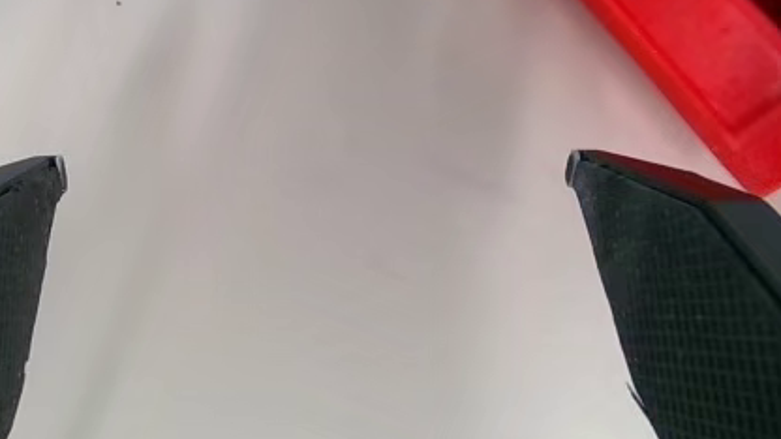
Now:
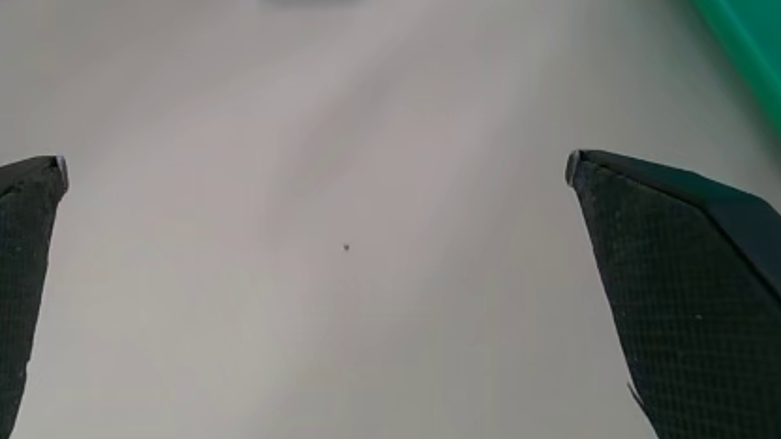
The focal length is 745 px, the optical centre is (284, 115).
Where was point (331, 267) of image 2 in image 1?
[110, 26]
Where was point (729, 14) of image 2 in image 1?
out of view
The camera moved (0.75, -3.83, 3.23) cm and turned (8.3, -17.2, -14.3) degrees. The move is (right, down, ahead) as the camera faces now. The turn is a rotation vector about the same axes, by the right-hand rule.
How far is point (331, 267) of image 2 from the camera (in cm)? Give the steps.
Match in image 1: (110, 26)
Lens distortion: small
Corrected for the turn = (110, 26) rotated by (-8.3, 17.2, 14.3) degrees = (349, 123)
Disparity in y = 123 - 267 = -144 px
Pixels from centre = 123 - 115 = 8 px
Depth = (focal length × move down - pixels from centre × move ahead) / disparity = (745 × (-3.83) - 8 × 3.23) / (-144) = (-2853.35 - 25.84) / (-144) = -2879.19 / (-144) = 20.0 cm
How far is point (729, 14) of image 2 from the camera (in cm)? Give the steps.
Match in image 1: out of view, so can't triangulate
Depth by eye ≈ 18.9 cm
